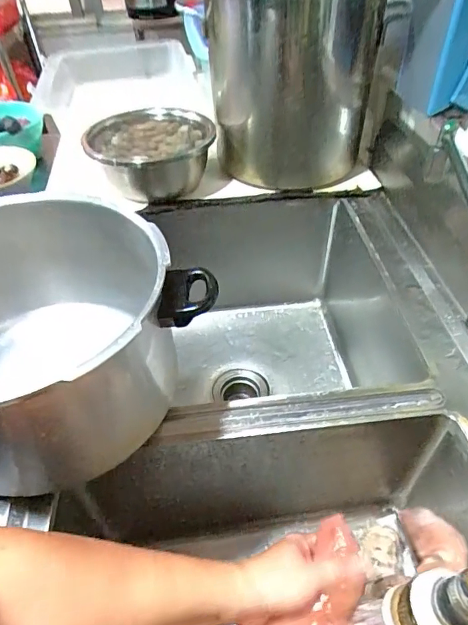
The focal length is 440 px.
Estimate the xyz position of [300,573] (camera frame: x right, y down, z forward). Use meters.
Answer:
(0.057, 0.221, 0.356)

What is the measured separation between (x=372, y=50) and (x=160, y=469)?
0.742 meters

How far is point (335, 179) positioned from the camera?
85.6 centimetres

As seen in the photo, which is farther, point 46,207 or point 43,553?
point 46,207

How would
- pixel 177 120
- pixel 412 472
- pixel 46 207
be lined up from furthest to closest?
1. pixel 177 120
2. pixel 412 472
3. pixel 46 207

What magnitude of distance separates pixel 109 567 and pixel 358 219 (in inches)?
26.91

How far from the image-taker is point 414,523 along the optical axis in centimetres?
43.0

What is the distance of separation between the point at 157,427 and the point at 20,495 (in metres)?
0.146

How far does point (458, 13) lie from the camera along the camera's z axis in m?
0.550

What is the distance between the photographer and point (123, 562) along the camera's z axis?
319mm

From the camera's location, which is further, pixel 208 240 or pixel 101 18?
pixel 101 18

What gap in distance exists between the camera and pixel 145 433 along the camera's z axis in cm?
47.0

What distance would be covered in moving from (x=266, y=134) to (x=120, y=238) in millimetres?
472

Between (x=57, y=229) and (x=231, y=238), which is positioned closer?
(x=57, y=229)

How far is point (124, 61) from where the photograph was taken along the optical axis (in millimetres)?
1288

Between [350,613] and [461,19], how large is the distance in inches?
26.17

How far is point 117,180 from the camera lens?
796mm

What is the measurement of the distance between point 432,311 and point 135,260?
0.419 m

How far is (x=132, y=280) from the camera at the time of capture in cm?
59.3

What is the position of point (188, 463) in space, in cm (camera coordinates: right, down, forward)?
(-5.6, 18.9, 53.8)

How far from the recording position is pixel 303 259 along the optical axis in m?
1.032

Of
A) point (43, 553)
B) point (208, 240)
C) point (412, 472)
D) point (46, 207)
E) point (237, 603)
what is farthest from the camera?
point (208, 240)

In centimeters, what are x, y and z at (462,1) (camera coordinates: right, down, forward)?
(27.1, -36.6, 54.2)
